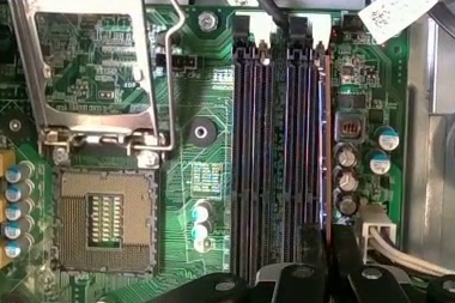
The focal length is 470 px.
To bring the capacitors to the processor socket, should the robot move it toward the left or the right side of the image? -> Left
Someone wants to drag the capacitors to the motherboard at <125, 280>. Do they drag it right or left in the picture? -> Left
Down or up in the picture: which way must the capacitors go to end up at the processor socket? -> Down
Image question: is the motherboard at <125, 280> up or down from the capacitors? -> Down
